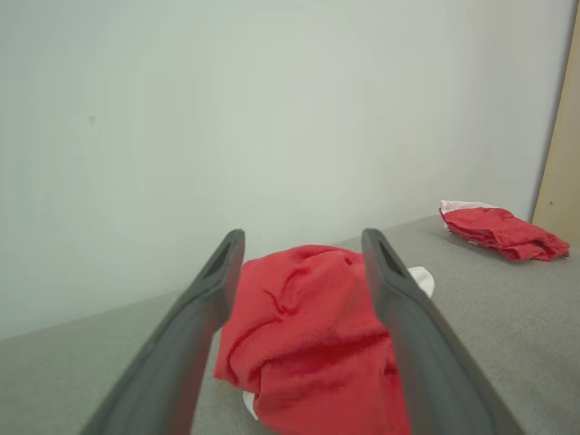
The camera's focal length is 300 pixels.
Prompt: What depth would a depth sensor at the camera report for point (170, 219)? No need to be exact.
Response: 21 in

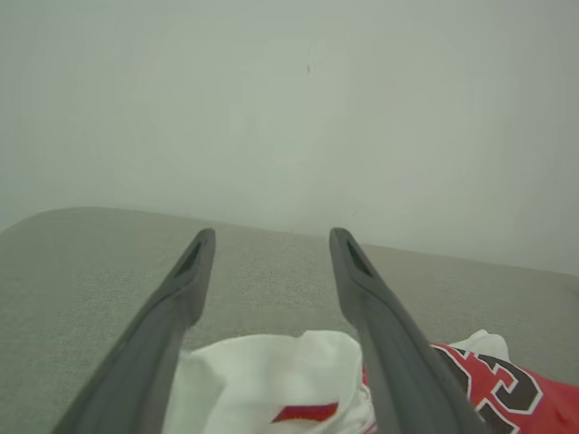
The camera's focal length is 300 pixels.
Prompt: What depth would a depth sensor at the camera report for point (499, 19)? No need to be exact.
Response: 20 in

